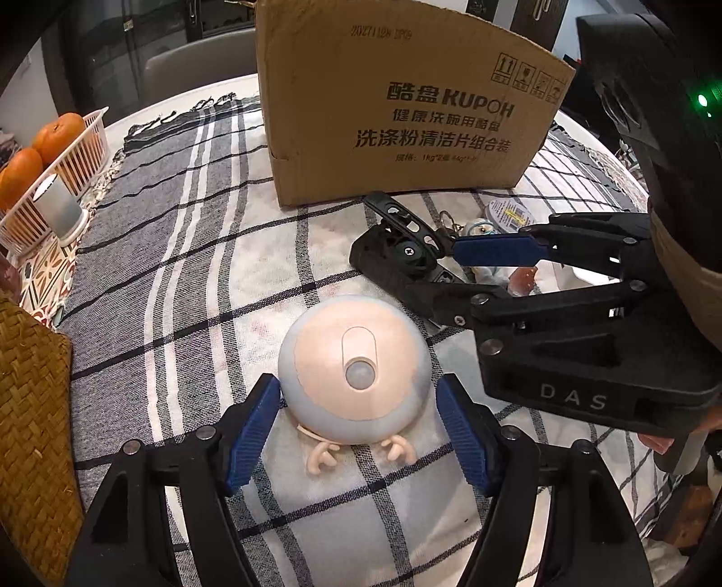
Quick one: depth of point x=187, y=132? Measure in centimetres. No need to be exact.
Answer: 25
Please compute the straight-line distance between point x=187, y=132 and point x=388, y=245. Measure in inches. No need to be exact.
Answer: 13
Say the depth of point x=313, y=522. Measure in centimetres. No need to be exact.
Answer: 10
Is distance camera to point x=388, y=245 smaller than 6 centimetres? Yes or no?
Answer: no
